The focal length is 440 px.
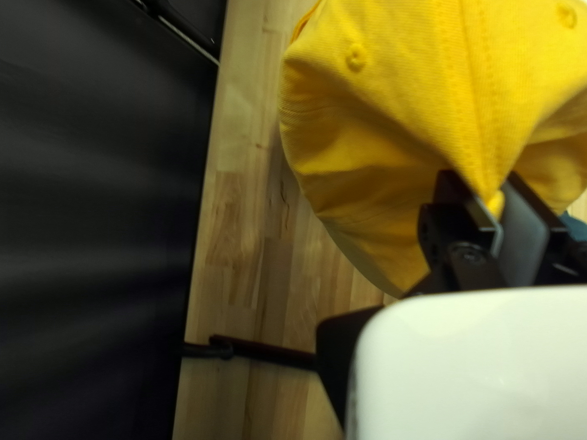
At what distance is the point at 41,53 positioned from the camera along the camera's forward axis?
0.46m

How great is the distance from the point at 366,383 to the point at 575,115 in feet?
0.41

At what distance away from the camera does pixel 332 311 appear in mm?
620

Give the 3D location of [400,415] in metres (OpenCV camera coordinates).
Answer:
(0.015, 0.028, 0.061)

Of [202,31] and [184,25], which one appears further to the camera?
[202,31]

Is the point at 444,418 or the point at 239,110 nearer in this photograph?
the point at 444,418

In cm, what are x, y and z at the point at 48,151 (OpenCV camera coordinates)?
(-27.8, -7.8, 49.3)

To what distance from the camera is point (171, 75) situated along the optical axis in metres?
0.65

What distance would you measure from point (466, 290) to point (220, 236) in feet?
1.94

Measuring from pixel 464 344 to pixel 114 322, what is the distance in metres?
0.68

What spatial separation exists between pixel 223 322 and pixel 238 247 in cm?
11.7

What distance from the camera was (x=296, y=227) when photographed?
0.64 m

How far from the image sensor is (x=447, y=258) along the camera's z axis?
0.11 metres

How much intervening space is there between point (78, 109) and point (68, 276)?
0.21 m

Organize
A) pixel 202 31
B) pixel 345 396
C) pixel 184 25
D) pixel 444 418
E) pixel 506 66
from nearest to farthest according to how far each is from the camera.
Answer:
pixel 444 418 → pixel 345 396 → pixel 506 66 → pixel 184 25 → pixel 202 31

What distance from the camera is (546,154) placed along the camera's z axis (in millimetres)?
155

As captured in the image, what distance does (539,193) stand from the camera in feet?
0.54

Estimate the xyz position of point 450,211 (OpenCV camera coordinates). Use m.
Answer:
(0.049, -0.003, 0.135)

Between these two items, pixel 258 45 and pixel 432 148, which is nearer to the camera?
pixel 432 148

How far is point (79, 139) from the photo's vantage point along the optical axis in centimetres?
52.8

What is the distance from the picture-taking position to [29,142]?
46.7 cm

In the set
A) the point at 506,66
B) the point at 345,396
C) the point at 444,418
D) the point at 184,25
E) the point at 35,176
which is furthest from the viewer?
the point at 184,25

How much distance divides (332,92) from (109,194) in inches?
20.88
